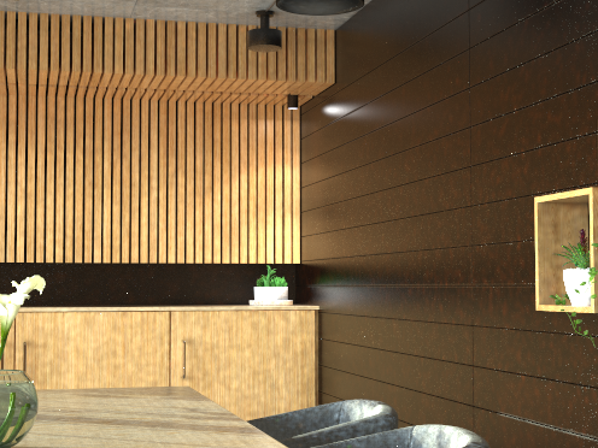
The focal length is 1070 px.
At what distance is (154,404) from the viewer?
15.1 ft

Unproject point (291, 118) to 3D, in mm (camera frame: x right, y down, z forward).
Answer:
(-73, -972, 9850)

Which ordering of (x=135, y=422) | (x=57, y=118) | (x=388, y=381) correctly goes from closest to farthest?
(x=135, y=422)
(x=388, y=381)
(x=57, y=118)

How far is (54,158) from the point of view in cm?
930

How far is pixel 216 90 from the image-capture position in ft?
29.2

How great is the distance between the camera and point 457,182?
20.1ft

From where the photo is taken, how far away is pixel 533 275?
518 cm

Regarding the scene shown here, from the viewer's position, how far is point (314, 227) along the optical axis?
916cm

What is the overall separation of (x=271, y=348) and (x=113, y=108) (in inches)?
97.9

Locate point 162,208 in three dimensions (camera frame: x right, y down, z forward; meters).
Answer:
(-1.19, -0.13, 9.31)

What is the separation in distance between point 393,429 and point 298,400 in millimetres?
4652

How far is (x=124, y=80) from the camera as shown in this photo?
8407 mm

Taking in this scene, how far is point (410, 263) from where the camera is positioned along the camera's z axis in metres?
6.85

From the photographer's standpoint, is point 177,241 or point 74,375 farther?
point 177,241

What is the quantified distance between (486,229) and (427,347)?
3.66ft

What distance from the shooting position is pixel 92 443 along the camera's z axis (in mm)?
3448

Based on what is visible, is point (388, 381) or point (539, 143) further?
point (388, 381)

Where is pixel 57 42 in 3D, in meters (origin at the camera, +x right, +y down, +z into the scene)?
(-1.82, -1.37, 8.04)

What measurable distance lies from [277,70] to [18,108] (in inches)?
90.6

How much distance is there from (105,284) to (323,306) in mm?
1974

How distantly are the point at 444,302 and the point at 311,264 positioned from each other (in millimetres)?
3030

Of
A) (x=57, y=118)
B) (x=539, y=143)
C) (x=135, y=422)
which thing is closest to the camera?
(x=135, y=422)

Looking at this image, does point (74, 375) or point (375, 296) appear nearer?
point (375, 296)
